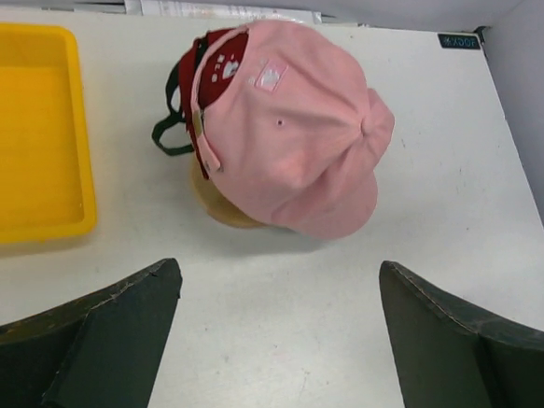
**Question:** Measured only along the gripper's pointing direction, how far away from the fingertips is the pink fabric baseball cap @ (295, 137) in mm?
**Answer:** Close to 155 millimetres.

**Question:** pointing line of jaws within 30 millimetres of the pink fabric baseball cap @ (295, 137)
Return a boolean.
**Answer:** False

